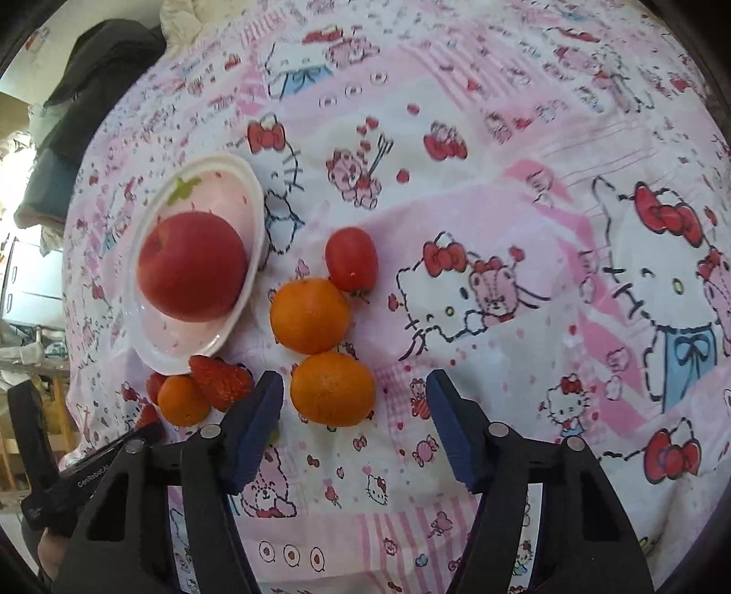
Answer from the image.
Prompt: To guide a person at the camera from the cherry tomato at x=351, y=258 to the large peach at x=194, y=262, do I say go right or left? Answer in JSON.
Response: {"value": "left"}

Prompt: A tool is carried from the large peach at x=194, y=262 straight over to the cherry tomato at x=351, y=258. Does it head right or left in the picture? Answer in JSON.
Response: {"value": "right"}

Prompt: Which should you avoid if you want the larger object, the cherry tomato at x=351, y=258 or the large peach at x=194, y=262? Answer in JSON.
Response: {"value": "the cherry tomato"}

